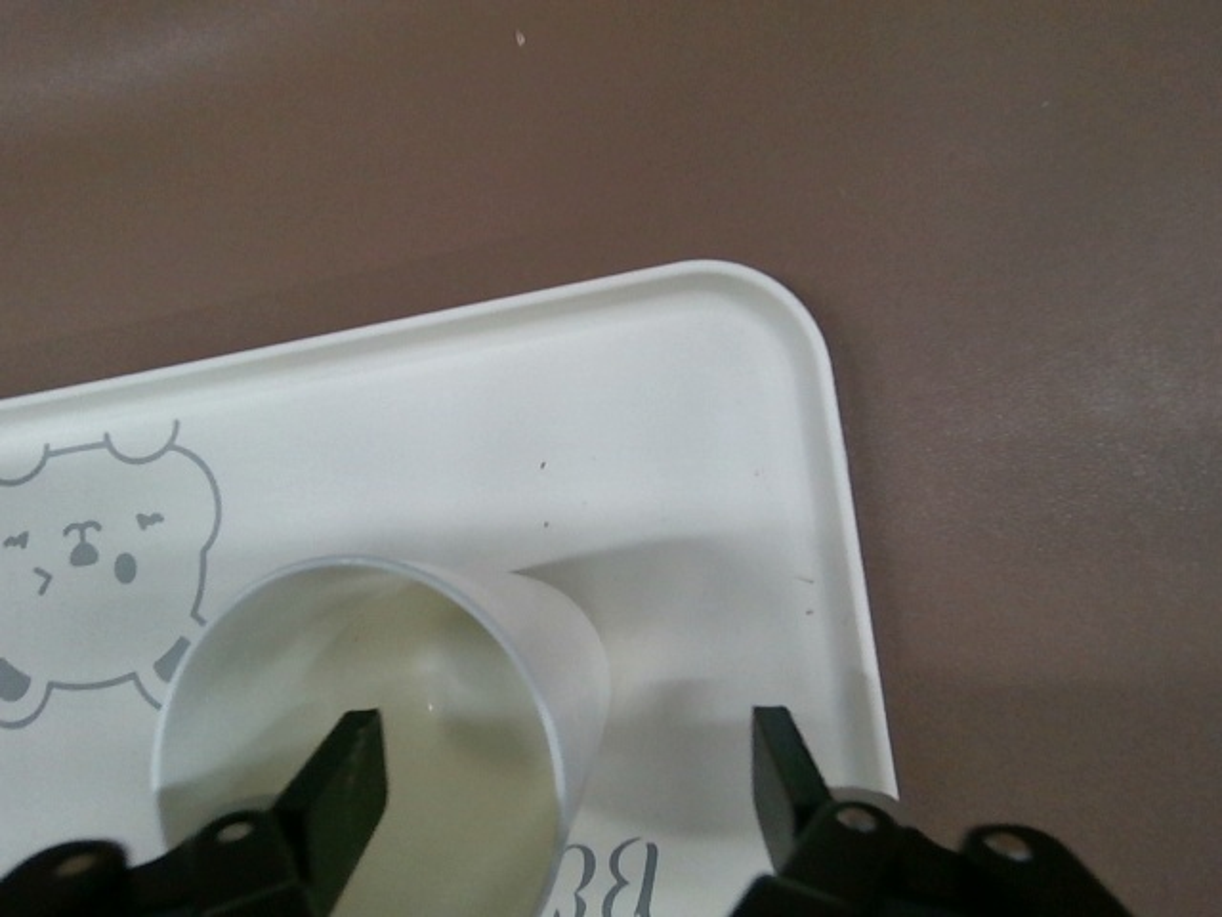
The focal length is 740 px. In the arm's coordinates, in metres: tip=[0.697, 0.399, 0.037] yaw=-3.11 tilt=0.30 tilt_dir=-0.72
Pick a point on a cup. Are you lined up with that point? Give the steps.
Cup: at (482, 667)
Where the gripper would land: (588, 710)
Gap right in the picture ≈ -0.034 m
Gap up in the picture ≈ 0.006 m
Picture right, in the arm's axes = (cos(yaw), sin(yaw)) = (cos(-3.11), sin(-3.11)) = (-1.000, -0.032)
Picture up, in the arm's axes = (-sin(yaw), cos(yaw)) = (0.032, -1.000)
Move = gap right × picture right + gap up × picture up = -0.034 × (-1.000, -0.032) + 0.006 × (0.032, -1.000) = (0.034, -0.005) m
New position = tip + move = (0.697, 0.399) + (0.034, -0.005) = (0.731, 0.394) m
Distance to move = √(0.034² + (-0.005)²) = 0.034 m
Lined up (within 0.02 m)? 0.034 ≥ 0.02, so no
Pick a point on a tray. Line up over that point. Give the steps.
Tray: at (617, 438)
Where the gripper would land: (588, 710)
Gap right in the picture ≈ 0.005 m
Gap up in the picture ≈ 0.069 m
Picture right, in the arm's axes = (cos(yaw), sin(yaw)) = (cos(-3.11), sin(-3.11)) = (-1.000, -0.032)
Picture up, in the arm's axes = (-sin(yaw), cos(yaw)) = (0.032, -1.000)
Move = gap right × picture right + gap up × picture up = 0.005 × (-1.000, -0.032) + 0.069 × (0.032, -1.000) = (-0.003, -0.069) m
New position = tip + move = (0.697, 0.399) + (-0.003, -0.069) = (0.694, 0.330) m
Distance to move = √((-0.003)² + (-0.069)²) = 0.069 m
Already lined up (within 0.02 m)? 0.069 ≥ 0.02, so no
